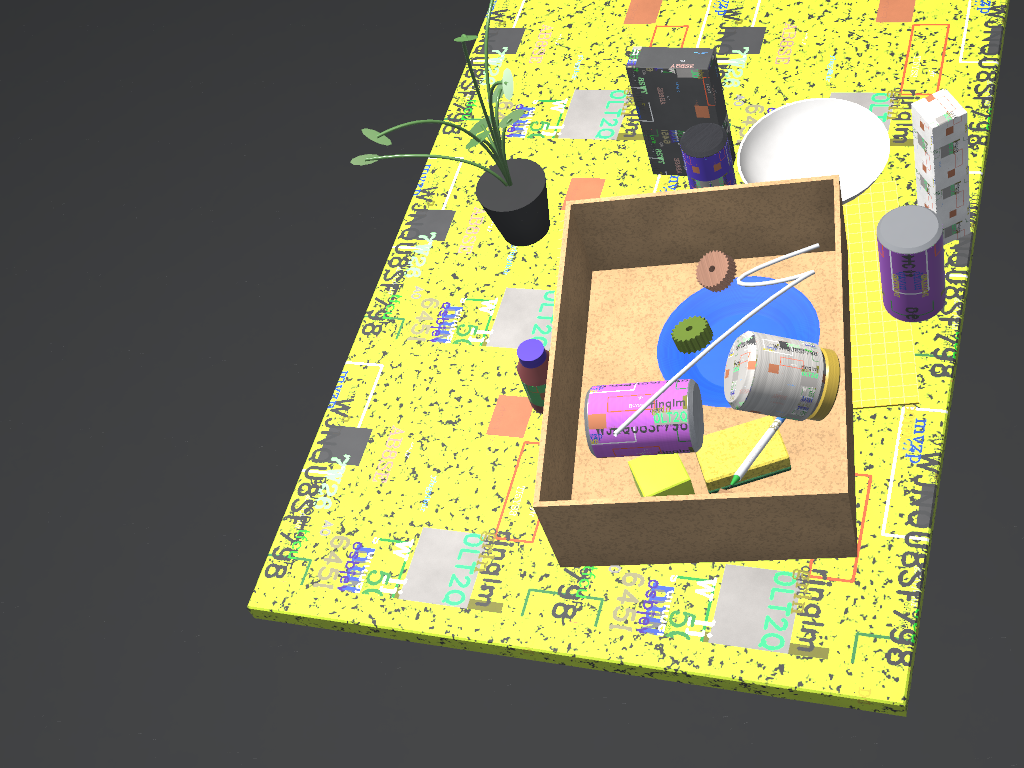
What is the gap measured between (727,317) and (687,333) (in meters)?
0.065

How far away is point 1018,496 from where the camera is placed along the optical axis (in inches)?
97.86

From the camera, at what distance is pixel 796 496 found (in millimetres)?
1426

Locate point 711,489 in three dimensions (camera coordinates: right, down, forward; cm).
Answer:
(20.5, 10.8, 157.7)

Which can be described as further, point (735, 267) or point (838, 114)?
point (838, 114)

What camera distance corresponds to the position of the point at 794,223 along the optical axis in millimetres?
1704

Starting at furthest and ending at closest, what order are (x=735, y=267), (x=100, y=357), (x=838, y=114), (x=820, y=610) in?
(x=100, y=357) → (x=838, y=114) → (x=735, y=267) → (x=820, y=610)

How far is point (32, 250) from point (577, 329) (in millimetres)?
2106

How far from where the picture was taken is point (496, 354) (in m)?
1.776

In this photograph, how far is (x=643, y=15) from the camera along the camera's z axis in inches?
81.09

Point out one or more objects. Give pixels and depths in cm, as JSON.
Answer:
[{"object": "gear", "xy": [716, 271], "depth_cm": 168.6}, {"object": "pen", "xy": [757, 450], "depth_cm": 155.1}]

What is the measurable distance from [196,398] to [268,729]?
30.18 inches

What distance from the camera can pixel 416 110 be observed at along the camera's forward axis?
3408 millimetres

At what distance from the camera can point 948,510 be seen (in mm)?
2502

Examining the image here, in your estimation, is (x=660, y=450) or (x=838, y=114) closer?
(x=660, y=450)

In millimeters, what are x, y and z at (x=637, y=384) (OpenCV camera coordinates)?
(126, 1, 1547)

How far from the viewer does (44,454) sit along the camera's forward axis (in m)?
3.077

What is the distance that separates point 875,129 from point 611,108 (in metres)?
0.353
